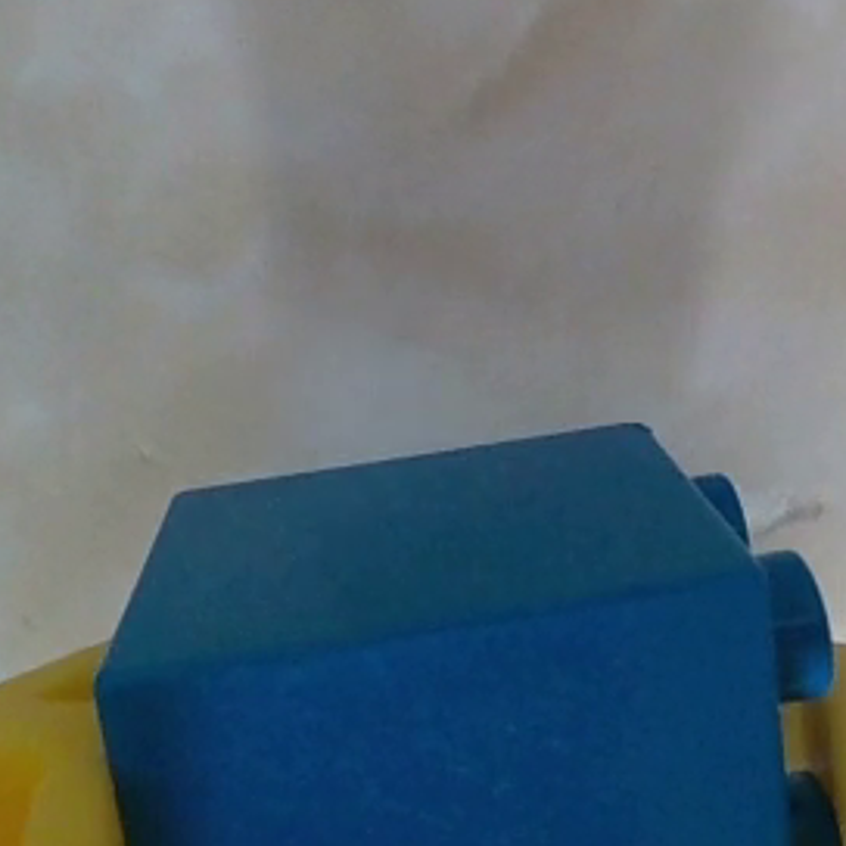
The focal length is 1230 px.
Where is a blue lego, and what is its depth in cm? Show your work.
Pixel: (436, 707)
Endpoints: (101, 710), (776, 710)
Size in pixels = 776 - 101 = 675 px
Real size ≈ 4.0 cm
Distance from the camera = focal length × real size / size in pixels = 1230 × 4.0 / 675 = 7.3 cm
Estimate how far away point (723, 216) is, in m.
0.110
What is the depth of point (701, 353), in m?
0.111
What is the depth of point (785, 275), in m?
0.111
